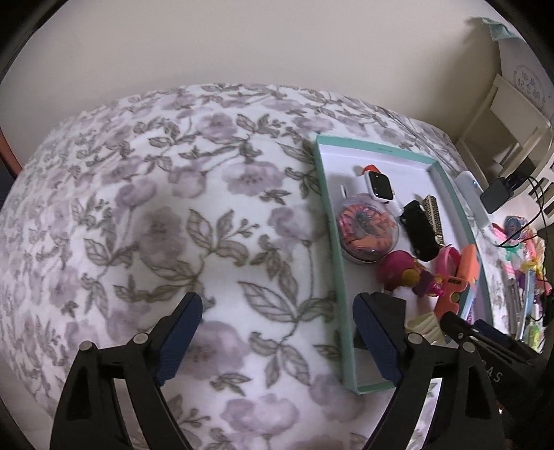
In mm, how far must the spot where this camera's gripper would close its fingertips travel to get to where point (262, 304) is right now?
63

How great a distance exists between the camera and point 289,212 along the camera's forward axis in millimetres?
233

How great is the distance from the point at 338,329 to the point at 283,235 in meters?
0.11

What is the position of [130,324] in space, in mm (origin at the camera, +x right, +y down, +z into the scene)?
(-145, 86, 163)

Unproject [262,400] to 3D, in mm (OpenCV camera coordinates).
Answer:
(-12, 142, 146)

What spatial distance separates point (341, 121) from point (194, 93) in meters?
0.31

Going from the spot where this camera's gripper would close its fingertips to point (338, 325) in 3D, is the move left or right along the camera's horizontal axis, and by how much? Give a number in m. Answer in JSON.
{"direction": "right", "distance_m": 0.059}

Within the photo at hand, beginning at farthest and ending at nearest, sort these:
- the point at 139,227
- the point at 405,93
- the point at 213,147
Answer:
the point at 405,93
the point at 213,147
the point at 139,227

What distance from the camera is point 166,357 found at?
0.07 metres

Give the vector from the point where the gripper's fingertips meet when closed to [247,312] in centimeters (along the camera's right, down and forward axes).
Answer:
(-2.6, 3.2, 5.2)

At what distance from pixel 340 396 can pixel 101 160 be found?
0.47 meters

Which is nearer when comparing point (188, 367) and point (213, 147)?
point (188, 367)

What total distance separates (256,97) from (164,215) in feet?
0.95

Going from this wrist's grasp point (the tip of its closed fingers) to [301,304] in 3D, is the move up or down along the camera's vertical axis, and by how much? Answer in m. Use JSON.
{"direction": "down", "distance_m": 0.026}

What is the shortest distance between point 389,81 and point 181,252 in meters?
0.54

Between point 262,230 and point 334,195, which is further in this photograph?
point 334,195

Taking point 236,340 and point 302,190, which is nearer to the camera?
point 236,340

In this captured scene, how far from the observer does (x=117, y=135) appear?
0.29 metres

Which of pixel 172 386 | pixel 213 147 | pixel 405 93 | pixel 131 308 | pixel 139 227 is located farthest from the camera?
pixel 405 93

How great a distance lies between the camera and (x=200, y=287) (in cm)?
18.9

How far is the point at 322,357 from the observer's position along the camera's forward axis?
16.8 cm

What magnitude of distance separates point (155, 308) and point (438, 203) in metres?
0.41

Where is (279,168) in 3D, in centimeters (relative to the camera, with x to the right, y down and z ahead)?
(0.4, -8.8, 26.1)

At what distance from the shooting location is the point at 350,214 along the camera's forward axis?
20.8cm

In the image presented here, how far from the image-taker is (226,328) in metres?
0.17

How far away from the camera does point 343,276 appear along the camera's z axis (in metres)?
0.17

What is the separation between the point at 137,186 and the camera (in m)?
0.24
